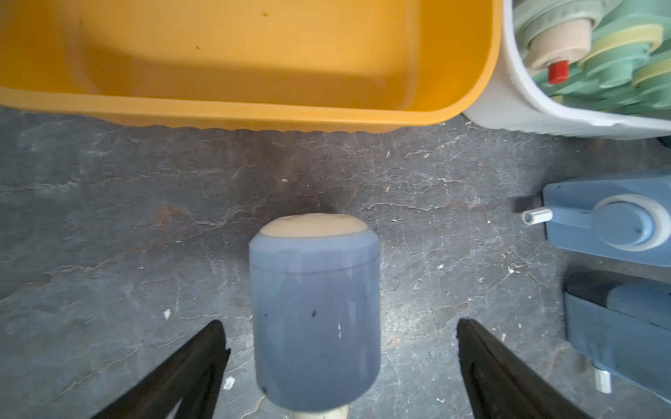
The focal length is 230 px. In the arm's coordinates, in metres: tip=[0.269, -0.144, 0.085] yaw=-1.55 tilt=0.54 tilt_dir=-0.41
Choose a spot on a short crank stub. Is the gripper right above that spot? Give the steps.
Short crank stub: at (537, 217)
Spot straight below the gripper: (313, 280)
Gap right in the image ~ 0.178 m
Gap up in the image ~ 0.041 m
Image right, in the arm's axes = (cos(yaw), sin(yaw)) = (cos(-1.55), sin(-1.55)) = (0.021, -1.000)
Image up, in the arm's axes = (-sin(yaw), cos(yaw)) = (1.000, 0.021)
Move = gap right * image right + gap up * image up = 0.178 * (0.021, -1.000) + 0.041 * (1.000, 0.021) = (0.045, -0.177) m
New position = tip + move = (0.269, -0.144) + (0.045, -0.177) = (0.314, -0.321) m
Length of the move = sqrt(0.045**2 + (-0.177)**2) = 0.183 m
Lined up (within 0.02 m)? 0.183 >= 0.02, so no
